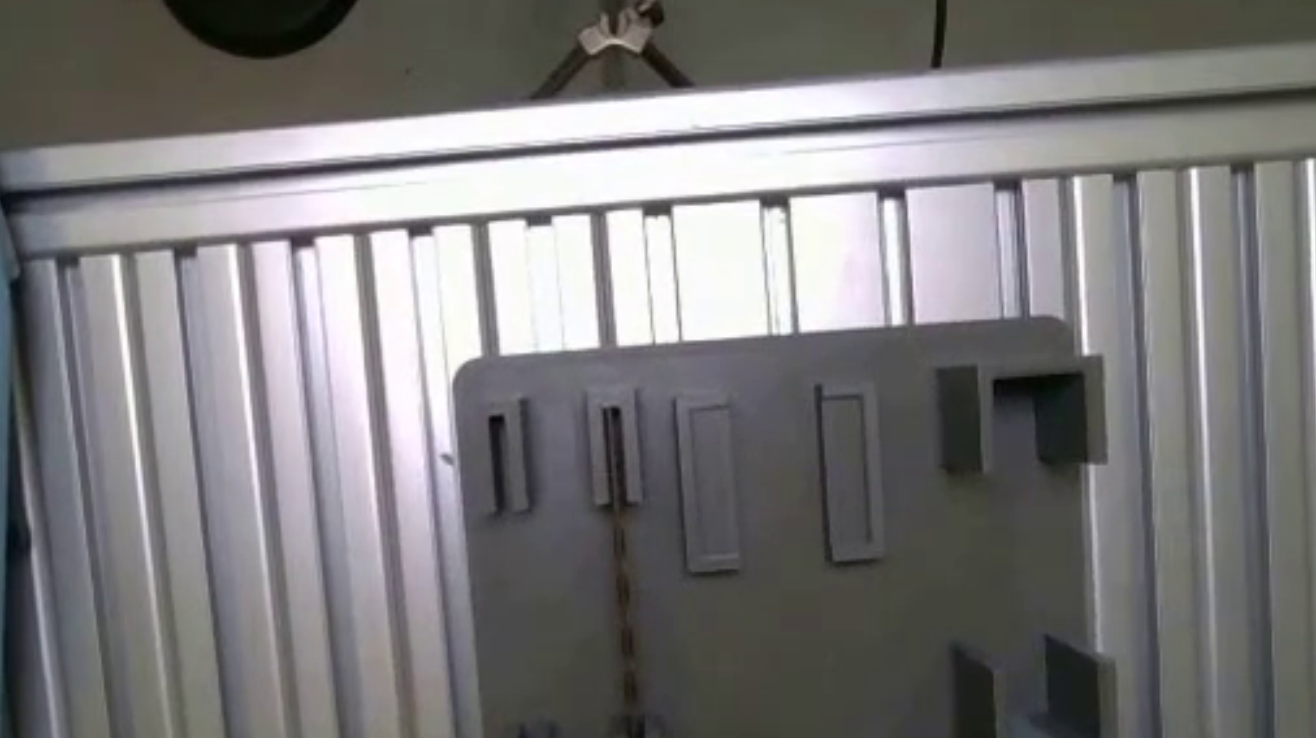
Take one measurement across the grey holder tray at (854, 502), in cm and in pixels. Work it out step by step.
Real size ≈ 20.4 cm
Opposite edges: (480, 672), (1085, 627)
Apparent size = √((1085 − 480)² + (672 − 627)²) = 607 px
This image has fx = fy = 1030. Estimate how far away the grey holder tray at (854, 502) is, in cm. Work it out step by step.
Distance from the camera = focal length × real size / apparent size = 1030 × 20.4 / 607 = 34.6 cm
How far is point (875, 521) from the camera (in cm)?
33.3
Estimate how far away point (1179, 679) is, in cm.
35.3
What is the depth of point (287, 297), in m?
0.34
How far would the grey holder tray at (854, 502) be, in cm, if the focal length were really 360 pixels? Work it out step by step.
Distance from the camera = focal length × real size / apparent size = 360 × 20.4 / 607 = 12.1 cm
